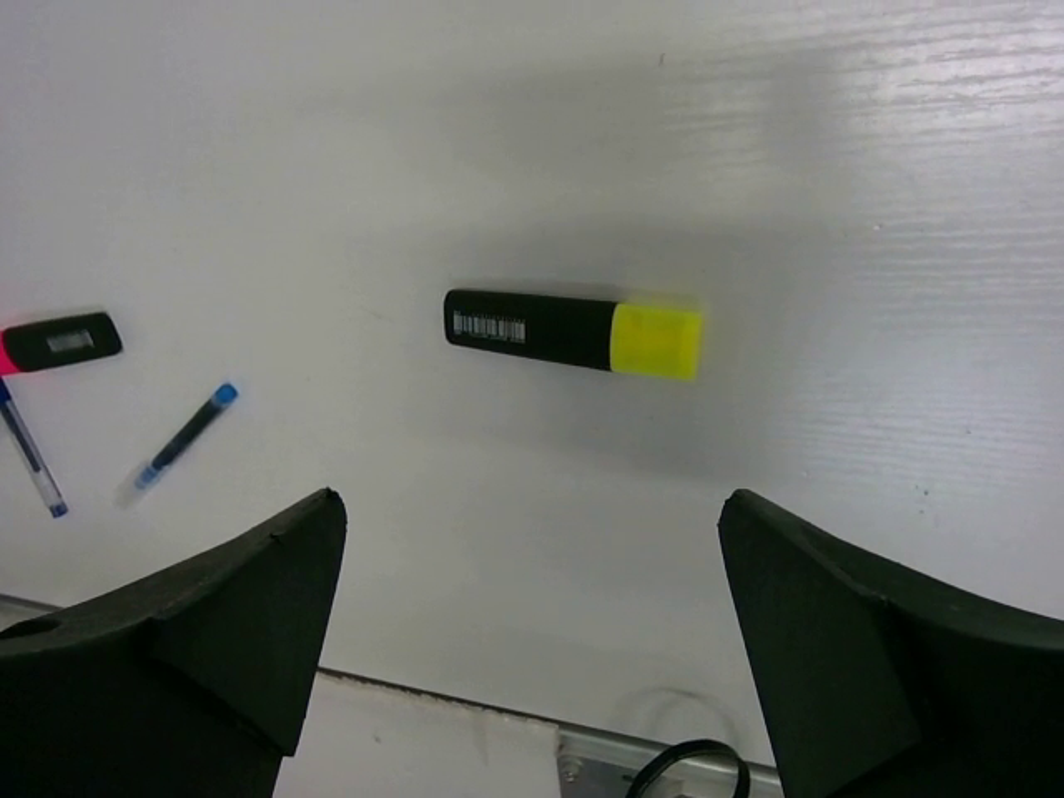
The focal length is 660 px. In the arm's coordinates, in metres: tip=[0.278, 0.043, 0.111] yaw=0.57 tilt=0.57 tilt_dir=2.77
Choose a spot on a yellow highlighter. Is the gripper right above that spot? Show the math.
Yellow highlighter: at (592, 333)
Spot straight below the gripper: (639, 354)
Gap right in the image ≈ -0.019 m
Gap up in the image ≈ 0.006 m
Image right, in the arm's axes = (cos(yaw), sin(yaw)) = (cos(0.57), sin(0.57)) = (0.842, 0.540)
Image up, in the arm's axes = (-sin(yaw), cos(yaw)) = (-0.540, 0.842)
Move = gap right · image right + gap up · image up = -0.019 · (0.842, 0.540) + 0.006 · (-0.540, 0.842) = (-0.019, -0.005) m
New position = tip + move = (0.278, 0.043) + (-0.019, -0.005) = (0.259, 0.038) m
Distance to move = √((-0.019)² + (-0.005)²) = 0.01965 m
Lined up (within 0.02 m)? 0.01965 < 0.02, so yes
